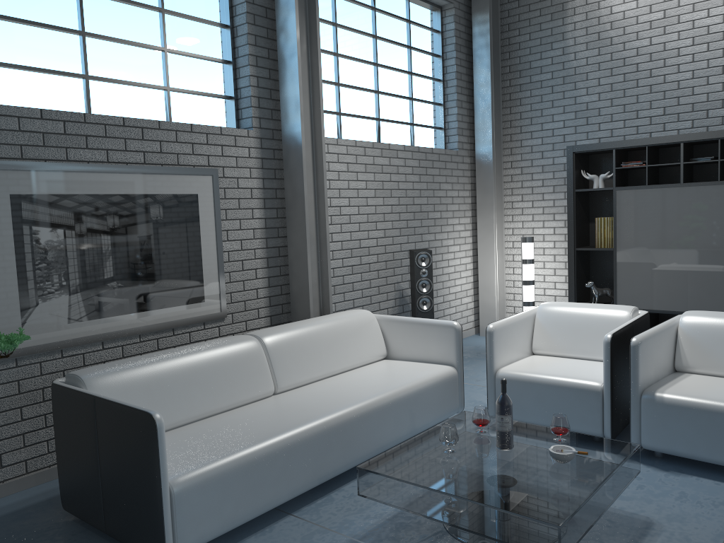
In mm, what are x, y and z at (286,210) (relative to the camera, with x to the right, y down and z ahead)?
(-548, -445, 4567)

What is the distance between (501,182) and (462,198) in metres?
0.48

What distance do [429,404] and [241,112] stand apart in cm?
244

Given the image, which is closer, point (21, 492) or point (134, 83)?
point (21, 492)

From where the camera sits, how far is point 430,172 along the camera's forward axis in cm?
620

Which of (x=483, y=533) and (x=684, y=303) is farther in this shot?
(x=684, y=303)

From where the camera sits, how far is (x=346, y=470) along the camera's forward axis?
3.23 metres

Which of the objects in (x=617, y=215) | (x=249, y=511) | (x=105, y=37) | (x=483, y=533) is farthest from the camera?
(x=617, y=215)

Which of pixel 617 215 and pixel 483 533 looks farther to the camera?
pixel 617 215

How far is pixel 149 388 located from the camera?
300cm

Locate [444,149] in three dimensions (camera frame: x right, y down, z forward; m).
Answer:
(0.84, -1.24, 6.38)

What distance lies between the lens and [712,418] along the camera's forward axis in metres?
3.09

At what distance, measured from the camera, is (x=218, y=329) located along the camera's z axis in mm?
4258

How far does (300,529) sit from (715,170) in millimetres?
4625

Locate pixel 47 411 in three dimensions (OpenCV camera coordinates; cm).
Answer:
(-170, 76, 340)

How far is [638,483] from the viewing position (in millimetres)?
3076

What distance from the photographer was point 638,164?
5.44m

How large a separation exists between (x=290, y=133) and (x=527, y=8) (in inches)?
136

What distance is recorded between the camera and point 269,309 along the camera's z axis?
461 centimetres

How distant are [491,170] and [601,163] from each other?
3.64 ft

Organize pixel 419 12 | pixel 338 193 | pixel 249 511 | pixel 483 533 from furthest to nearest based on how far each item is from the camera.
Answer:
1. pixel 419 12
2. pixel 338 193
3. pixel 249 511
4. pixel 483 533

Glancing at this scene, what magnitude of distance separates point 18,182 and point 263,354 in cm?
157

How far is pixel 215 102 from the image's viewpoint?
4433mm
